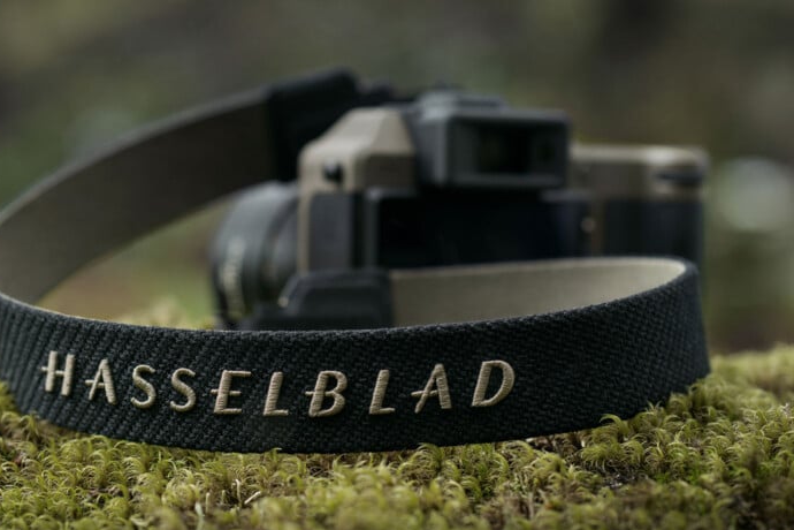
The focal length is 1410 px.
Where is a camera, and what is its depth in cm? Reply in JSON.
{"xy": [442, 207], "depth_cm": 51.3}
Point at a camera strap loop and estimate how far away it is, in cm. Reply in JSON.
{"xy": [313, 379], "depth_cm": 37.6}
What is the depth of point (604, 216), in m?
0.560
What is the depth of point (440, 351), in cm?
37.3
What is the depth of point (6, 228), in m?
0.500
